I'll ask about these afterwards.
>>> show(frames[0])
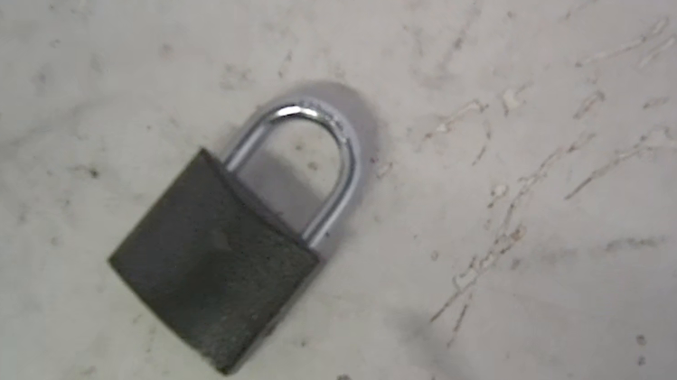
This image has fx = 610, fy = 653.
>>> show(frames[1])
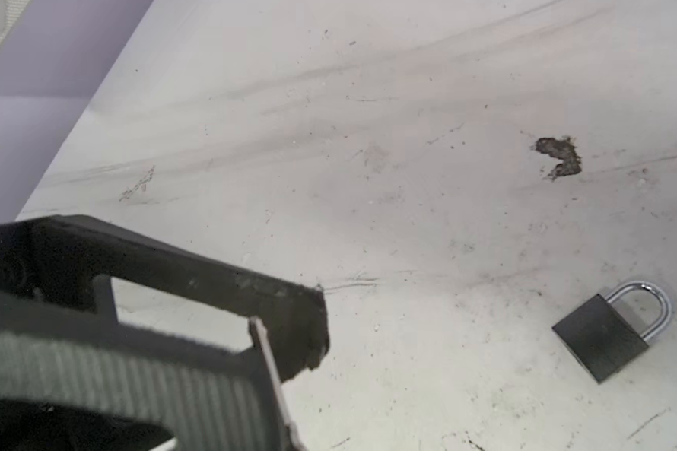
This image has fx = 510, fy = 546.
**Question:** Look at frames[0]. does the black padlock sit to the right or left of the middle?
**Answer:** left

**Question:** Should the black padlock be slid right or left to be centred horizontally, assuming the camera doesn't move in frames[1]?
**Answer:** left

